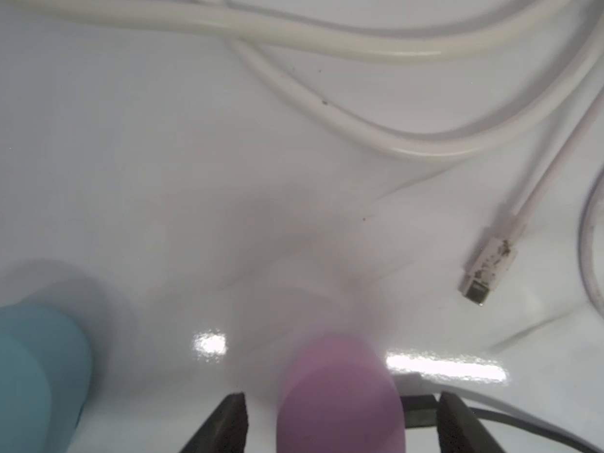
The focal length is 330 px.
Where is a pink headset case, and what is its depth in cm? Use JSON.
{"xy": [339, 430], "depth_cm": 9.3}
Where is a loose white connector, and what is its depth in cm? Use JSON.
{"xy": [488, 269], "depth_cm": 12.1}
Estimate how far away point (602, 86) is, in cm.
11.8
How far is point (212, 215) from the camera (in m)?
0.109
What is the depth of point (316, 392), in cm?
9.3
